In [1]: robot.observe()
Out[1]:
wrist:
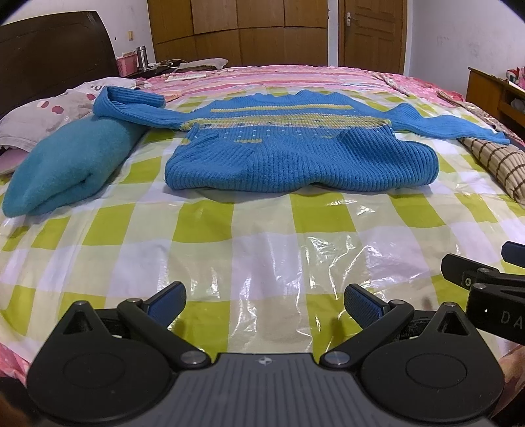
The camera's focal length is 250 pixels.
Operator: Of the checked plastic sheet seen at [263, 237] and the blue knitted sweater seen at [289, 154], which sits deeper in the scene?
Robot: The blue knitted sweater
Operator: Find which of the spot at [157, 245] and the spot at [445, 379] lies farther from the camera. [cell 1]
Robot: The spot at [157, 245]
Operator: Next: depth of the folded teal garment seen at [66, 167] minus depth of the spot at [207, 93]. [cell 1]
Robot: -446 mm
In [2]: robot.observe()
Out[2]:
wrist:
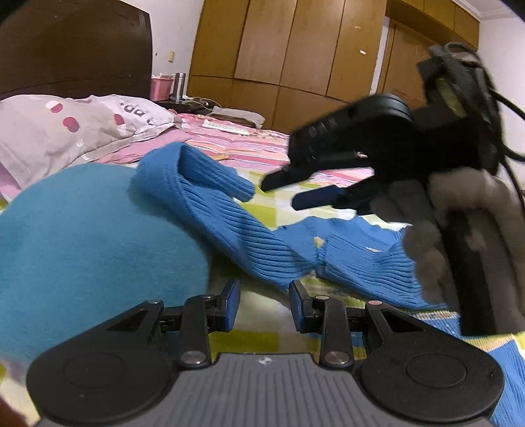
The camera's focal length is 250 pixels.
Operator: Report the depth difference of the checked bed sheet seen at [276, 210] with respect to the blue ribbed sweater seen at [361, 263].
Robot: 113 mm
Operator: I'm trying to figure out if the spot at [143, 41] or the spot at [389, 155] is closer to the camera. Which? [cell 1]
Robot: The spot at [389, 155]
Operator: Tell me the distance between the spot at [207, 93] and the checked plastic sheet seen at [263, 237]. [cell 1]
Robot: 671 mm
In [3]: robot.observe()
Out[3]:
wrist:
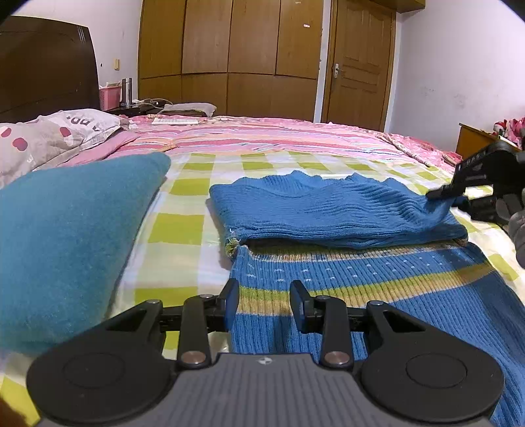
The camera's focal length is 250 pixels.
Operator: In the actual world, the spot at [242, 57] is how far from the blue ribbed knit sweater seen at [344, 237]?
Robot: 2158 mm
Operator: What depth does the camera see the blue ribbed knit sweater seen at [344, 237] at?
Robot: 230 mm
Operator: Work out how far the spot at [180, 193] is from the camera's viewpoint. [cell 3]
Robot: 324 mm
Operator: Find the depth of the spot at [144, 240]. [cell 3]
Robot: 228 mm
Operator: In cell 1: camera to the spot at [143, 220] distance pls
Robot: 229 mm
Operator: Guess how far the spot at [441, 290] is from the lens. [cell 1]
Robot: 158 mm
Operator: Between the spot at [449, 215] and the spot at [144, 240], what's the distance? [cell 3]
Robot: 398 mm
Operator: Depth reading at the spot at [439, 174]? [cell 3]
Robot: 573 mm
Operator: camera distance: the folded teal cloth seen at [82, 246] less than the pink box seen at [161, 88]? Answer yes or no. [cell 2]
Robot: Yes
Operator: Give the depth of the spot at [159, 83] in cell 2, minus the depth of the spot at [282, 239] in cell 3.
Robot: 877 mm
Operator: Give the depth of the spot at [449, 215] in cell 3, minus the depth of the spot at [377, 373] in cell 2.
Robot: 232 mm
